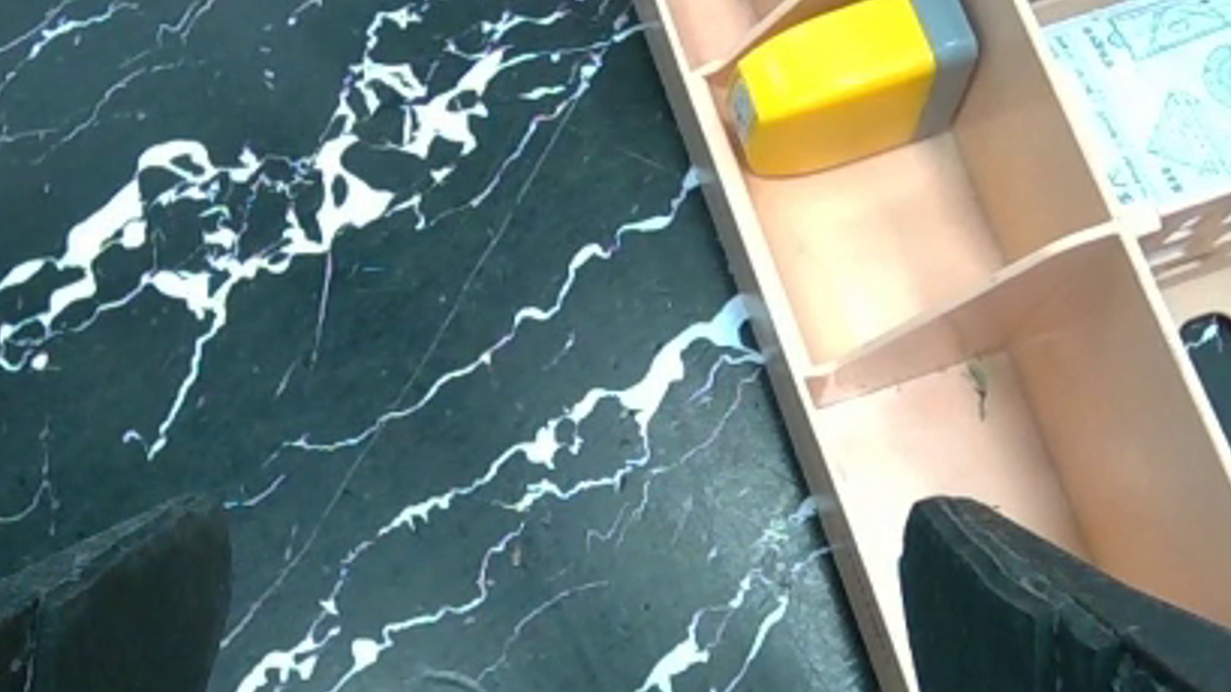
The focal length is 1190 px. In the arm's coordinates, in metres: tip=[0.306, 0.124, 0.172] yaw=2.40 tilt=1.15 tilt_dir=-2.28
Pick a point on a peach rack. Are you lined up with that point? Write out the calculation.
Peach rack: pixel (991, 299)
Going straight down, the gripper lands at: (629, 614)
Gap right in the picture ≈ 0.080 m
Gap up in the picture ≈ 0.058 m
Picture right, in the arm's axes = (cos(yaw), sin(yaw)) = (cos(2.40), sin(2.40)) = (-0.737, 0.675)
Picture up, in the arm's axes = (-sin(yaw), cos(yaw)) = (-0.675, -0.737)
Move = gap right × picture right + gap up × picture up = 0.080 × (-0.737, 0.675) + 0.058 × (-0.675, -0.737) = (-0.098, 0.011) m
New position = tip + move = (0.306, 0.124) + (-0.098, 0.011) = (0.208, 0.135) m
Distance to move = √((-0.098)² + 0.011²) = 0.099 m
Lined up (within 0.02 m)? 0.099 ≥ 0.02, so no
